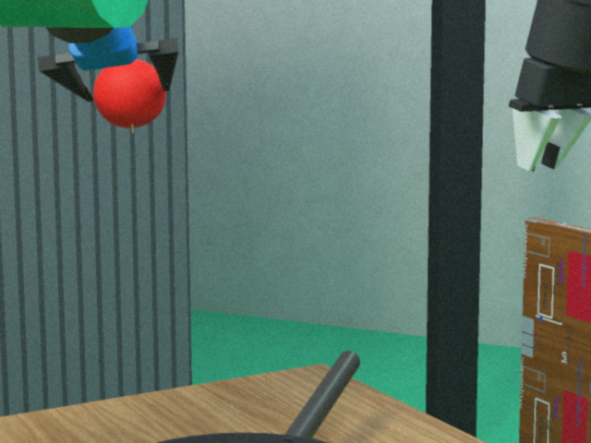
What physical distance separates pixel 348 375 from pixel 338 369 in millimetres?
12

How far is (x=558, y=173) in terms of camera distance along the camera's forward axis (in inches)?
147.59

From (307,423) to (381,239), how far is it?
2.956 metres

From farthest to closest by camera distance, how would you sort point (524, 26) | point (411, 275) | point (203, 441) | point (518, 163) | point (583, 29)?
point (411, 275) > point (524, 26) > point (203, 441) > point (518, 163) > point (583, 29)

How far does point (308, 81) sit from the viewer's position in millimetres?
4057

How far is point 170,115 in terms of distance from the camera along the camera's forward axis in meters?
2.269

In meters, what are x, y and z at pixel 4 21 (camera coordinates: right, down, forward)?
(-0.254, -0.174, 1.094)

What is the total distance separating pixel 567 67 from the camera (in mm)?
906

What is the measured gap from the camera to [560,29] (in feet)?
2.950

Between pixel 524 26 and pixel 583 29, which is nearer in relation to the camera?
pixel 583 29

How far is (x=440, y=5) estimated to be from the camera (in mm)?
2782

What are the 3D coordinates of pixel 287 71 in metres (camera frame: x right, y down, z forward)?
(-0.026, -0.488, 4.084)

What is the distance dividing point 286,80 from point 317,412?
3046mm

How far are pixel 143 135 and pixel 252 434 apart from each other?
124.6 centimetres

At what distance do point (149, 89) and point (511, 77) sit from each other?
8.446ft

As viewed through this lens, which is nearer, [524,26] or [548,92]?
[548,92]

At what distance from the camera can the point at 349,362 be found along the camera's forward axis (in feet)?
3.926

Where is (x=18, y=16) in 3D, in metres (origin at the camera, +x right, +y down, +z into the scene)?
(-0.236, -0.176, 1.074)

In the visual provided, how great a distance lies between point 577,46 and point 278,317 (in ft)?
11.106

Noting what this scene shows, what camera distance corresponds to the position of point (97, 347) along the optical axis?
226.7 cm

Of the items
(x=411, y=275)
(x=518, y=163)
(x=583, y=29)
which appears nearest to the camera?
(x=583, y=29)

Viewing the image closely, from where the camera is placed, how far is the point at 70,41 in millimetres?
1135

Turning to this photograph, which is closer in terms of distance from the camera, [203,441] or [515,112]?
[515,112]
